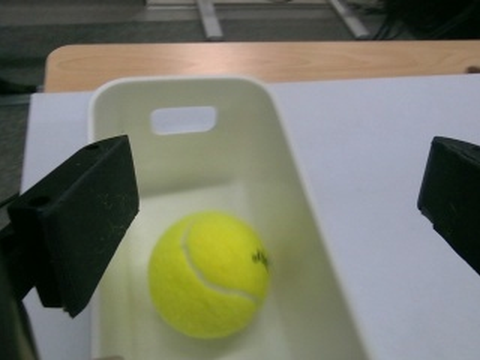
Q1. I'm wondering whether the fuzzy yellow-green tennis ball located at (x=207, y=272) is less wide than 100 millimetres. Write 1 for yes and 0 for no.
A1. 1

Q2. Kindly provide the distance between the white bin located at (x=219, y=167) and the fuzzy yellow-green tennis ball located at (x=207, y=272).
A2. about 9.7 centimetres

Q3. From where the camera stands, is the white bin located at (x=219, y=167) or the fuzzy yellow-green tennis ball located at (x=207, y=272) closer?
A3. the fuzzy yellow-green tennis ball

